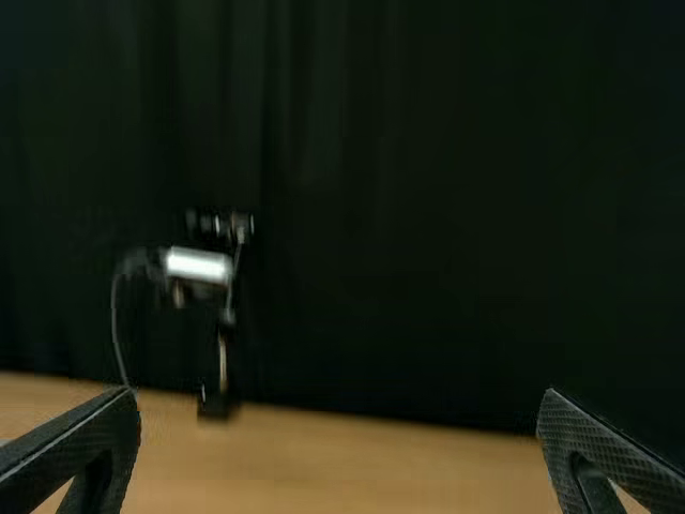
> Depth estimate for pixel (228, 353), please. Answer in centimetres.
Looks like 65.7 cm.
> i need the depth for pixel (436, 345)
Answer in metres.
Pixel (436, 345) sits about 0.725 m away.
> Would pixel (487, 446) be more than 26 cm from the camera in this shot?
Yep.
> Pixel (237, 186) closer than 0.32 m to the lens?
Nope.
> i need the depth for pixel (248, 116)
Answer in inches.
Depth: 25.8 in.
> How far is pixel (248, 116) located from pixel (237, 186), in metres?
My estimate is 0.114 m.
